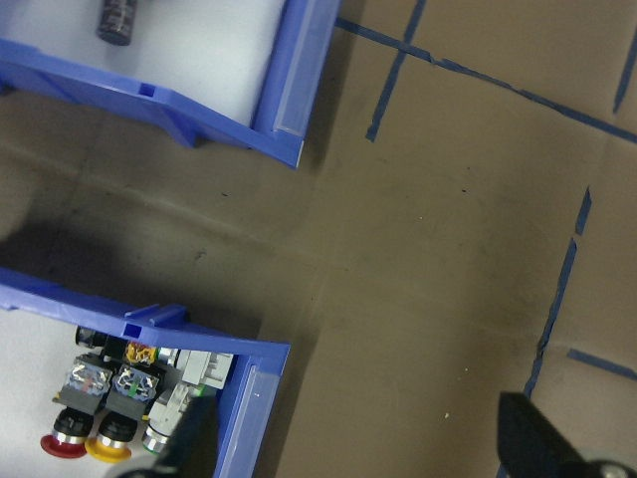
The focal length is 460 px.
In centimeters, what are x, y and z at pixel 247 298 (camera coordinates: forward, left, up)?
(44.9, 7.3, -5.8)

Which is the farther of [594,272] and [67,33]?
[594,272]

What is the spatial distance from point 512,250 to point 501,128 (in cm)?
12.6

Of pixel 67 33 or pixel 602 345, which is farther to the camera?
pixel 602 345

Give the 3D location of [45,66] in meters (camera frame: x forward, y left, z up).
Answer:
(0.299, 0.181, 0.112)

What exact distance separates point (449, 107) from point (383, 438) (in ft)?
1.11

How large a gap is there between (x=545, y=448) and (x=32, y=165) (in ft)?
1.58

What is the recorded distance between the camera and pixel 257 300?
0.45 m

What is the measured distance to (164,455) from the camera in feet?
0.37

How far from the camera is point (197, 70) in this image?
418 mm

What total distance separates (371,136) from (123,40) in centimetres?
24.3

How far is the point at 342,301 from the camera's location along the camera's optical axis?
0.46m

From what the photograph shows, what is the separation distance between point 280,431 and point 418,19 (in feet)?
1.43

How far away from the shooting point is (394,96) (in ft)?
1.54

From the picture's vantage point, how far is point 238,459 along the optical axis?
1.239 feet

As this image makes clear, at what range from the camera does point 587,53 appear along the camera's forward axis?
48.7 centimetres

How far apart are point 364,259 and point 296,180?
0.341ft

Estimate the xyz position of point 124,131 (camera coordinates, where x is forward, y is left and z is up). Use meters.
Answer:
(0.447, 0.192, 0.103)

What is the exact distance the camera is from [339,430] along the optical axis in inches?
17.71

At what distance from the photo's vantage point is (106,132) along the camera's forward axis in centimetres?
44.5

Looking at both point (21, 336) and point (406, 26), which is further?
point (406, 26)
